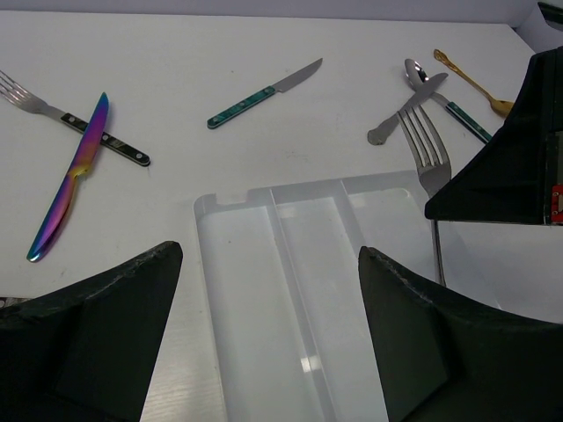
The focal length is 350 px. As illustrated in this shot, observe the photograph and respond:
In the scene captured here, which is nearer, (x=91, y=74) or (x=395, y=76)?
(x=91, y=74)

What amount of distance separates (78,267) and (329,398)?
250 millimetres

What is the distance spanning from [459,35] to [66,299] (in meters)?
0.791

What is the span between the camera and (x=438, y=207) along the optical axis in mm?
247

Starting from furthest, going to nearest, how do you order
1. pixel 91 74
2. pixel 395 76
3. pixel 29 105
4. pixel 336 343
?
1. pixel 395 76
2. pixel 91 74
3. pixel 29 105
4. pixel 336 343

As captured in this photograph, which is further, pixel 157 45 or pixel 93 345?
pixel 157 45

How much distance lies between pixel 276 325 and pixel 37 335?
26.4 centimetres

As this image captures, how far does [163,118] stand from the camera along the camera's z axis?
16.79 inches

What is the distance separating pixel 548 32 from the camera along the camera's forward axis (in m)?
0.682

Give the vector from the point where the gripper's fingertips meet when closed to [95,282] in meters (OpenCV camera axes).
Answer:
(-0.047, 0.003, -0.052)

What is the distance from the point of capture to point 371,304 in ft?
0.416

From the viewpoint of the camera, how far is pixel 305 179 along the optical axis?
410mm

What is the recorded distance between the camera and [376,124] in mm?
482

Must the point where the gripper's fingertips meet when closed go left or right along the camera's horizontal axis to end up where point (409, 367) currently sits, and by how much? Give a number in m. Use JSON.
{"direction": "right", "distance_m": 0.040}

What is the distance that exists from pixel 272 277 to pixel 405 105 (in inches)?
13.33

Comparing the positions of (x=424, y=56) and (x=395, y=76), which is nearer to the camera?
(x=395, y=76)

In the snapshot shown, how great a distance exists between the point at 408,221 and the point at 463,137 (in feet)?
0.642

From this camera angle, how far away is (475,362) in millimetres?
60

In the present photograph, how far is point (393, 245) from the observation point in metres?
0.377

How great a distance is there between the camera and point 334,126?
0.467 m

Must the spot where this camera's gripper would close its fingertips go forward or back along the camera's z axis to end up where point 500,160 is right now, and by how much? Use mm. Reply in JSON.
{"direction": "forward", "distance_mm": 68}

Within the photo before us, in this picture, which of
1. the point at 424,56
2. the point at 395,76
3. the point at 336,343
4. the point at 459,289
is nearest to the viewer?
the point at 336,343

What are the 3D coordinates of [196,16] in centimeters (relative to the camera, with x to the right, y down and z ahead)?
(-13.7, -32.1, 55.4)

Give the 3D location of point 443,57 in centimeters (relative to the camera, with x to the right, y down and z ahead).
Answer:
(28.5, -27.5, 60.1)

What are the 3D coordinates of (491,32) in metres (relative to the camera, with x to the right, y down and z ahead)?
(0.423, -0.368, 0.689)

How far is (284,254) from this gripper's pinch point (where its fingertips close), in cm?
19.6

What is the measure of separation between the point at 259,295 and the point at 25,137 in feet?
1.028
